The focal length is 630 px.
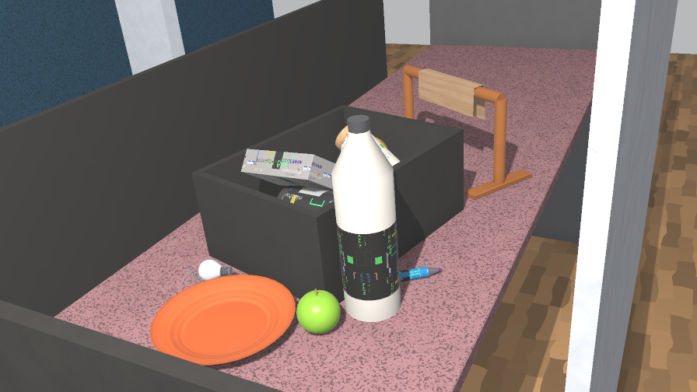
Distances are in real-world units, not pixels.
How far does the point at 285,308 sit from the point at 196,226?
38.4cm

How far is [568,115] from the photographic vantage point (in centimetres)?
165.7

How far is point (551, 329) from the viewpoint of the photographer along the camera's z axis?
2.090 meters

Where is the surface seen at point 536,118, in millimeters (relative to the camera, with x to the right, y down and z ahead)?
(493, -203, 1656)

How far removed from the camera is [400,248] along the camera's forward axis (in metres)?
1.105

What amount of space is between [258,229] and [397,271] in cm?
24.0

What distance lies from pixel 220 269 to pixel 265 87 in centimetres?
89.4

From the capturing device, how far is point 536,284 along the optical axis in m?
2.319

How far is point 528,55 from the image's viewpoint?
2199 millimetres

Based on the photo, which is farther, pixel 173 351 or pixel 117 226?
pixel 117 226

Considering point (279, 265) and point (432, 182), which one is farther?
point (432, 182)

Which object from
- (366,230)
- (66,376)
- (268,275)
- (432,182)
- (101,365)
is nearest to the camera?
(101,365)

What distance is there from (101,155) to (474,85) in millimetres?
799

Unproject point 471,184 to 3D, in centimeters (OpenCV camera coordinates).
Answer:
(26.1, -2.4, 134.4)

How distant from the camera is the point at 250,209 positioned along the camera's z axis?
101.8 cm

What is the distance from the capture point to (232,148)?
175.1cm

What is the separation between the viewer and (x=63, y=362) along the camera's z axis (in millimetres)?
594

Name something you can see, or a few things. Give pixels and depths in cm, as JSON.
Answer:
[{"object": "marker", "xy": [417, 273], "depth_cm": 103.9}, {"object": "bulb", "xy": [213, 270], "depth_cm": 107.4}, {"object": "box", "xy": [289, 168], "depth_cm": 102.4}, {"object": "bottle", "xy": [366, 225], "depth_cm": 88.3}]
